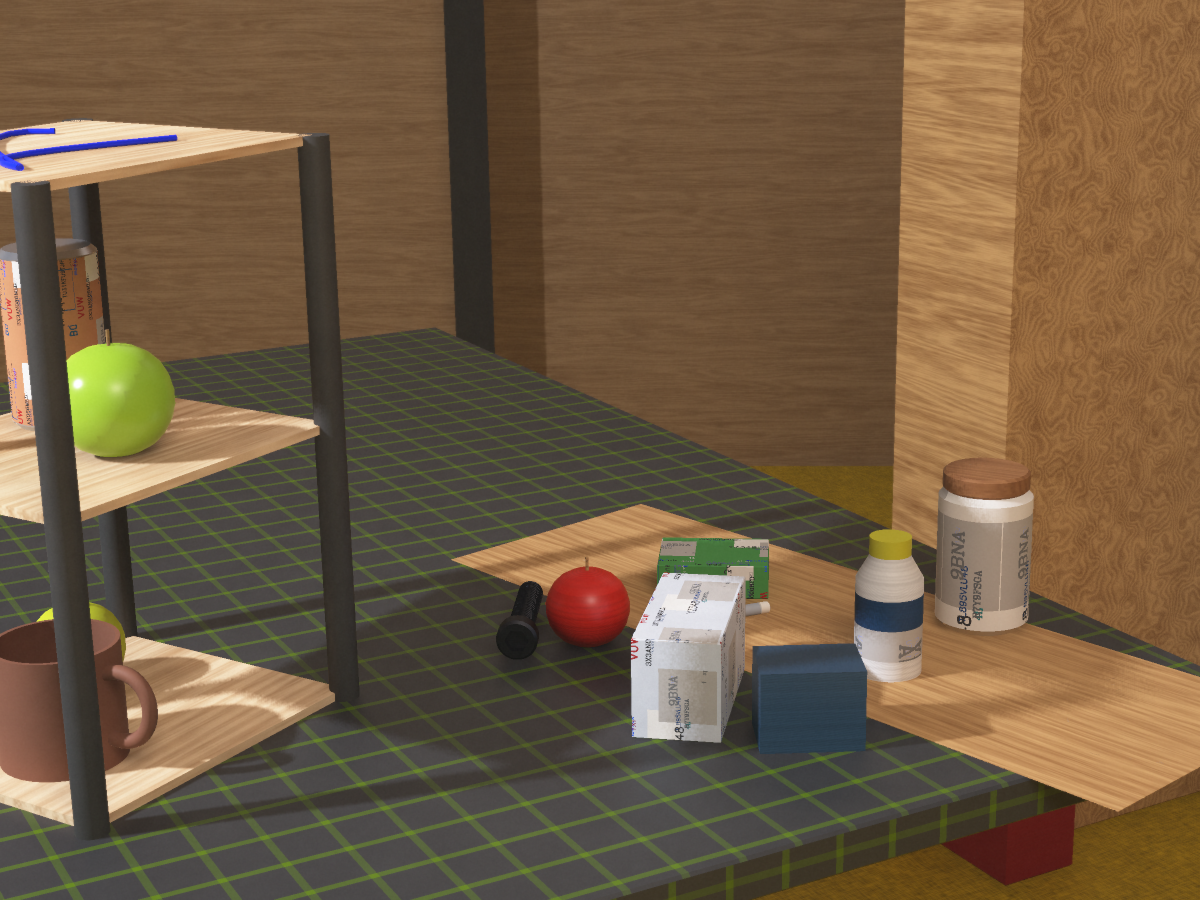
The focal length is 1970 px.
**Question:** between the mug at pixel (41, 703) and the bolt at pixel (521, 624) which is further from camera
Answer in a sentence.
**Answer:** Of the two, the mug at pixel (41, 703) and the bolt at pixel (521, 624), the farther is the bolt.

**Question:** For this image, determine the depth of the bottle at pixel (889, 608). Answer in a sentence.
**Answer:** Along the camera's viewing axis, the bottle at pixel (889, 608) is 139 centimeters out.

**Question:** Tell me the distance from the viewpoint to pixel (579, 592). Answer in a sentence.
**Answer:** From the lens, pixel (579, 592) is about 145 centimeters away.

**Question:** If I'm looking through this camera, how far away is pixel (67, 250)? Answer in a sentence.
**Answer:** Pixel (67, 250) is at a depth of 130 centimeters.

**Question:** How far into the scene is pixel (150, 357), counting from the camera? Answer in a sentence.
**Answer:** From the viewpoint of this photo, pixel (150, 357) is 126 centimeters away.

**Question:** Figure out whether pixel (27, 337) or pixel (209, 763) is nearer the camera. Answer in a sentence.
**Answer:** Of pixel (209, 763) and pixel (27, 337), the camera is closer to pixel (27, 337).

